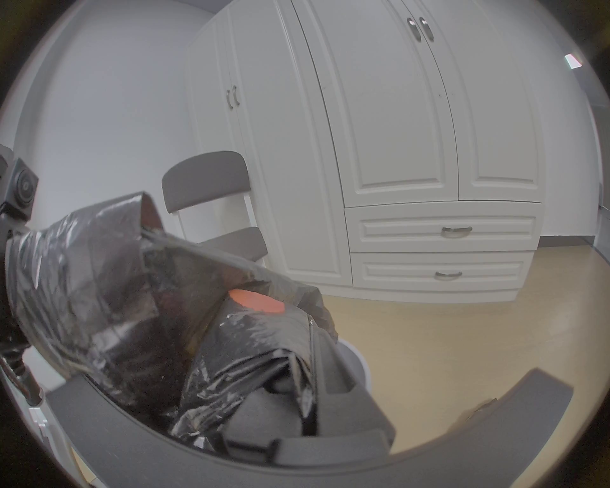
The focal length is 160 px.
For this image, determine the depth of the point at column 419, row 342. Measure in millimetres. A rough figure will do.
Around 457 millimetres.
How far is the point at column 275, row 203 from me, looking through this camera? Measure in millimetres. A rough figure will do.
Around 722 millimetres.
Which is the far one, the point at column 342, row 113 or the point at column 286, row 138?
The point at column 286, row 138.
